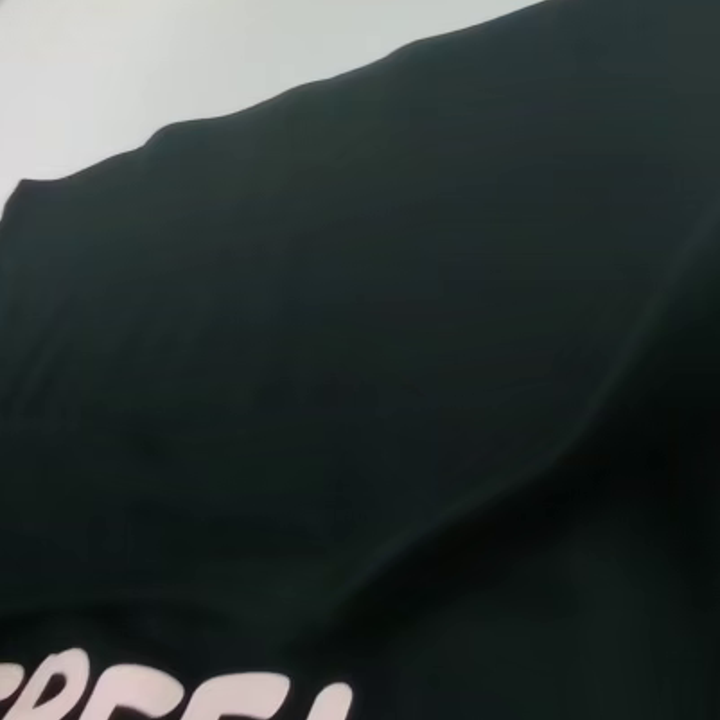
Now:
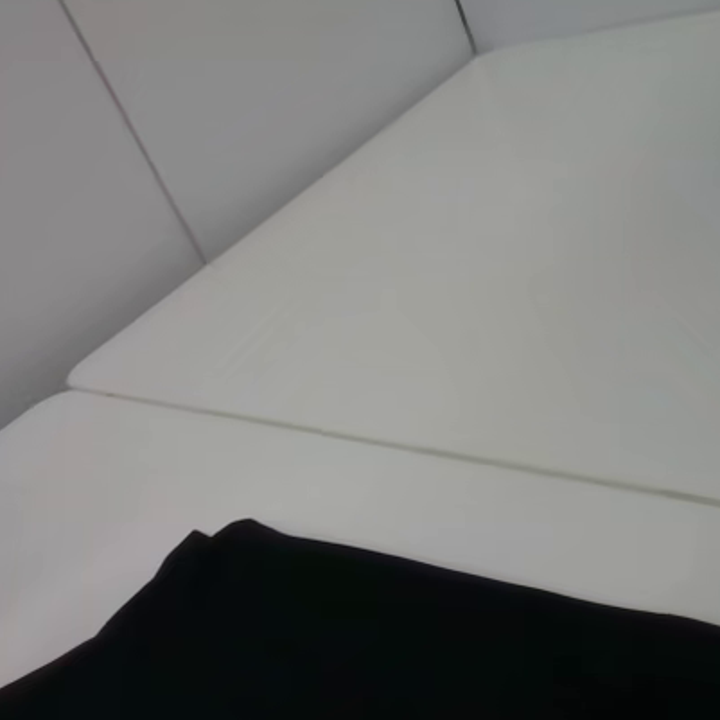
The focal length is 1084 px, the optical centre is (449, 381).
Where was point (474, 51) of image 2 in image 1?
out of view
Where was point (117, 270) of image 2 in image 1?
out of view
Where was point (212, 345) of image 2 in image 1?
out of view
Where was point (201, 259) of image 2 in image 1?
out of view
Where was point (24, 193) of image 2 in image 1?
out of view
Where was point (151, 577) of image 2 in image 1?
out of view
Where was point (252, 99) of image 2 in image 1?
out of view
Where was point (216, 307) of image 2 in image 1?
out of view
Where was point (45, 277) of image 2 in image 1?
out of view
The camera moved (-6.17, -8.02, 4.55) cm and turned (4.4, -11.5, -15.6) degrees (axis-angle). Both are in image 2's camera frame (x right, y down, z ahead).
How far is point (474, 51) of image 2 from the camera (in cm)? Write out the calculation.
In image 1: out of view, so can't triangulate
Estimated depth ~ 116.6 cm
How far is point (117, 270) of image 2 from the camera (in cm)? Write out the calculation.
In image 1: out of view, so can't triangulate
Estimated depth ~ 92.7 cm
